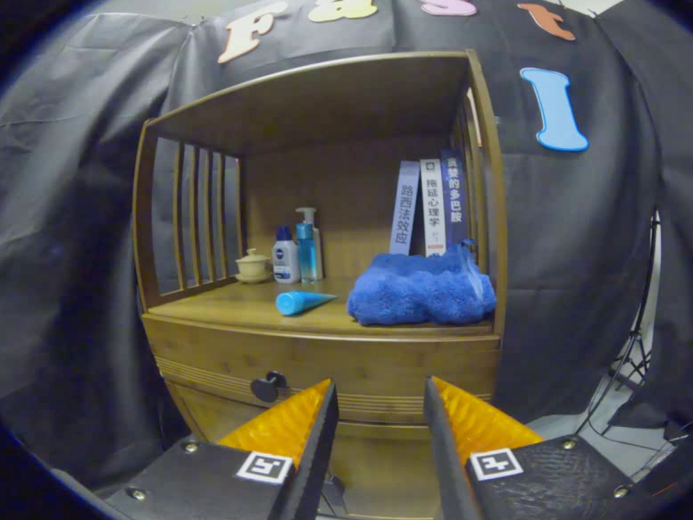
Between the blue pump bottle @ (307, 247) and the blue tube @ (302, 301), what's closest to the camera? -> blue tube
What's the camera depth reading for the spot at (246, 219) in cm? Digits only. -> 74.5
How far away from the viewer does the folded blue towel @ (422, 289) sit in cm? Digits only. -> 29.7
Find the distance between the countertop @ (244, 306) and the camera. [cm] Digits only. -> 44.4
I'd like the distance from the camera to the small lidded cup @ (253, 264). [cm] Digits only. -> 64.5
